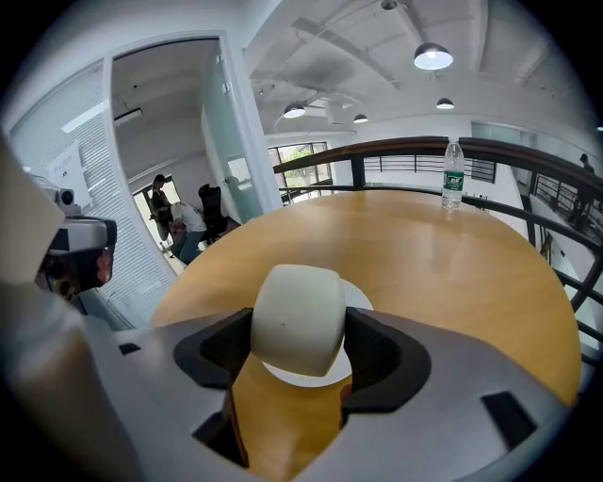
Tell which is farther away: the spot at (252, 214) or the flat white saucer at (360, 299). spot at (252, 214)
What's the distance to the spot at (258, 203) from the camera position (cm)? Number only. 120.4
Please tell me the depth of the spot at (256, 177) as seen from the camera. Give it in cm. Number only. 106.3
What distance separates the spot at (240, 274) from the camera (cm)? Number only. 29.6
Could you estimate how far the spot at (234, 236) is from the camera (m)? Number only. 0.504
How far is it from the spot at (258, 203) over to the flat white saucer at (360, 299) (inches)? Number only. 46.8
